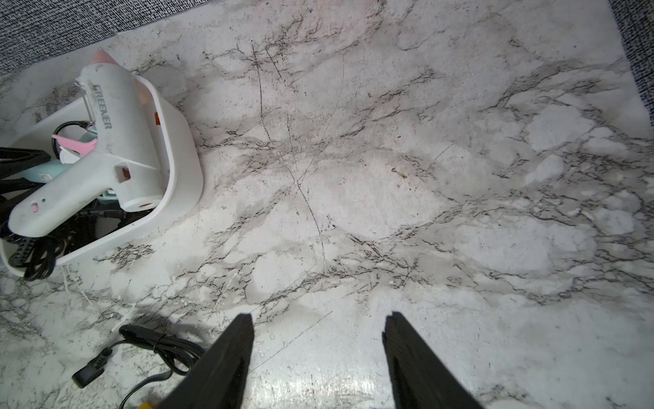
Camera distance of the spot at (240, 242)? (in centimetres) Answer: roughly 28.0 centimetres
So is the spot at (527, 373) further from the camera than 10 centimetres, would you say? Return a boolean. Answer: true
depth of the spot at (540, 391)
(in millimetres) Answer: roughly 209 millimetres
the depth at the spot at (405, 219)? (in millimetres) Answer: roughly 247 millimetres
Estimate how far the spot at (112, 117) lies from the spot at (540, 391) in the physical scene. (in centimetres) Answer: roughly 46.3 centimetres
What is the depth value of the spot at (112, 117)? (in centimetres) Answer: roughly 21.6 centimetres
